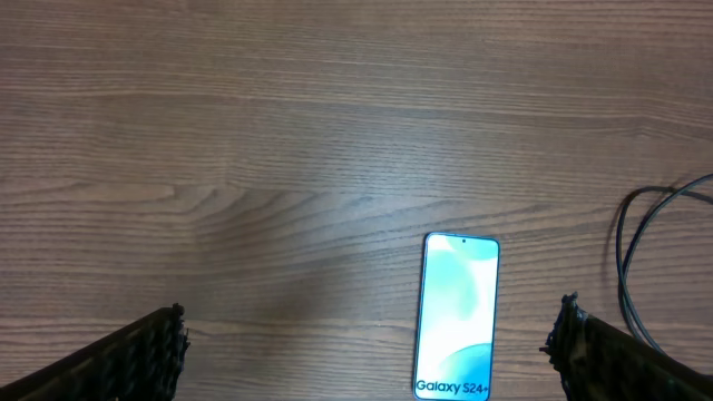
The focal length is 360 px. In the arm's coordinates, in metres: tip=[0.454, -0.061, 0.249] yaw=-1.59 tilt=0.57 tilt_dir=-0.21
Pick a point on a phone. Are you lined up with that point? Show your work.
Phone: pixel (461, 256)
Spot straight below the gripper: (323, 264)
Offset right in the picture ≈ 0.133 m
Offset up in the picture ≈ 0.008 m
Picture right, in the arm's axes = (cos(yaw), sin(yaw)) = (cos(-1.59), sin(-1.59)) = (-0.019, -1.000)
Picture up, in the arm's axes = (-sin(yaw), cos(yaw)) = (1.000, -0.019)
Move = offset right * picture right + offset up * picture up = 0.133 * (-0.019, -1.000) + 0.008 * (1.000, -0.019) = (0.005, -0.133) m
Target = tip + move = (0.454, -0.061) + (0.005, -0.133) = (0.459, -0.194) m
Length of the move = sqrt(0.005^2 + (-0.133)^2) = 0.133 m
Lined up (within 0.02 m)? 0.133 >= 0.02, so no
